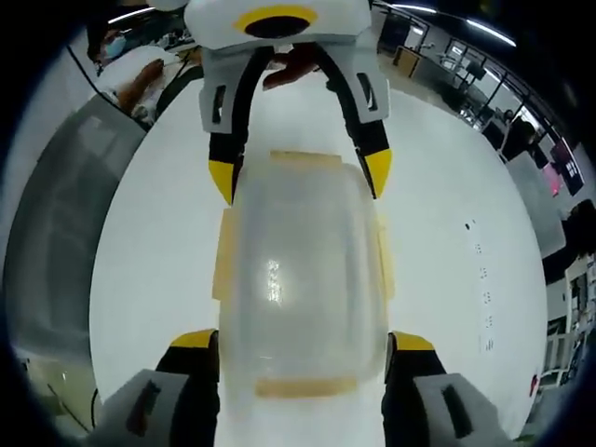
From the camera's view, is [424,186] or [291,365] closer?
[291,365]

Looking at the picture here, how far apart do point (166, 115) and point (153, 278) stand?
361 millimetres

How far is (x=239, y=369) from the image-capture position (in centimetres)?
11.9

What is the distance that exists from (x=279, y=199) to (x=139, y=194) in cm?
22.0

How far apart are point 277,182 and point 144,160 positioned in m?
0.258

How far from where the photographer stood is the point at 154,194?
0.705 ft

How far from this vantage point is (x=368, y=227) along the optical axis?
180mm

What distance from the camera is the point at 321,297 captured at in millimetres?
150

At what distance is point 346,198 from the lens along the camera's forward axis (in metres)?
0.190

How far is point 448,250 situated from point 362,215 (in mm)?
164

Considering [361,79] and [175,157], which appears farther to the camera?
[175,157]

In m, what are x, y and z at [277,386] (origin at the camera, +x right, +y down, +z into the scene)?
(-0.016, 0.111, 0.115)

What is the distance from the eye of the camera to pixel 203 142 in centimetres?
25.9

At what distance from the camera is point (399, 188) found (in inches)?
10.04

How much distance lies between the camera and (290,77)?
0.115 m

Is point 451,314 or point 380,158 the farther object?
point 451,314

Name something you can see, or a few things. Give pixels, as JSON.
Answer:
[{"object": "grey chair", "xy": [65, 233]}]

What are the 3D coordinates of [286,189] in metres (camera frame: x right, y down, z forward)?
(-0.013, -0.047, 0.189)
